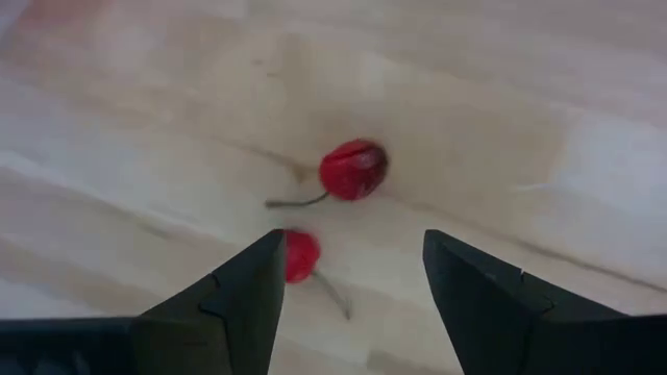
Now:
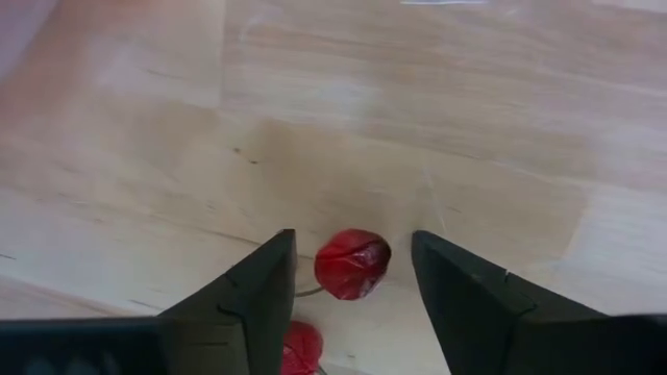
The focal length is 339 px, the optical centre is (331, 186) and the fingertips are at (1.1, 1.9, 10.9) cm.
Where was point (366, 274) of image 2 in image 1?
[365, 175]
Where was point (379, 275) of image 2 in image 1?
[377, 183]
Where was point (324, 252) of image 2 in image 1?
[329, 157]
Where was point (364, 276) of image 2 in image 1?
[362, 179]
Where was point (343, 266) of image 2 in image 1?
[345, 169]
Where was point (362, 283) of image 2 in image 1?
[360, 186]
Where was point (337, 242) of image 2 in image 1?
[340, 149]
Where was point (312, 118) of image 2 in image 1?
[328, 33]
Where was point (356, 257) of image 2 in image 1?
[358, 160]
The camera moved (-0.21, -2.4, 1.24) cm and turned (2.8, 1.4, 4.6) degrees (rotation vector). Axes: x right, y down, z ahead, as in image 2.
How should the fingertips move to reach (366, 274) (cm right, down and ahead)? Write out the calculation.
Match in image 1: (365, 175)
Lens distortion: small
Without the rotation = (365, 175) rotated by (-2.8, -1.4, -4.6) degrees = (356, 189)
Parallax in y = 189 − 274 = -85 px
Pixels from centre = 189 − 186 = 3 px
Depth = (focal length × move down − pixels from centre × move ahead) ÷ parallax = (339 × (-2.4) − 3 × 1.24) ÷ (-85) = (-813.6 − 3.72) ÷ (-85) = -817.32 ÷ (-85) = 9.6 cm
Right of the camera = (x − centre x) × depth ÷ focal length = (366 − 331) × 9.6 ÷ 339 = 1.0 cm
Down from the camera = (y − centre y) × depth ÷ focal length = (274 − 186) × 9.6 ÷ 339 = 2.5 cm
Offset = (right, down, depth) − fingertips = (1.0, 2.5, 9.6) − (1.1, 1.9, 10.9) = (-0.1, 0.6, -1.3) cm
Between the fingers? yes
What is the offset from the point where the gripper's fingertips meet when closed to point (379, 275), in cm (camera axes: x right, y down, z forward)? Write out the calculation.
Match in image 1: (377, 183)
Lens distortion: small
Without the rotation = (377, 183) rotated by (-2.8, -1.4, -4.6) degrees = (369, 196)
Parallax in y = 196 − 275 = -79 px
Pixels from centre = 196 − 186 = 10 px
Depth = (focal length × move down − pixels from centre × move ahead) ÷ parallax = (339 × (-2.4) − 10 × 1.24) ÷ (-79) = (-813.6 − 12.4) ÷ (-79) = -826 ÷ (-79) = 10.5 cm
Right of the camera = (x − centre x) × depth ÷ focal length = (379 − 331) × 10.5 ÷ 339 = 1.5 cm
Down from the camera = (y − centre y) × depth ÷ focal length = (275 − 186) × 10.5 ÷ 339 = 2.8 cm
Offset = (right, down, depth) − fingertips = (1.5, 2.8, 10.5) − (1.1, 1.9, 10.9) = (0.4, 0.9, -0.4) cm
Between the fingers? yes
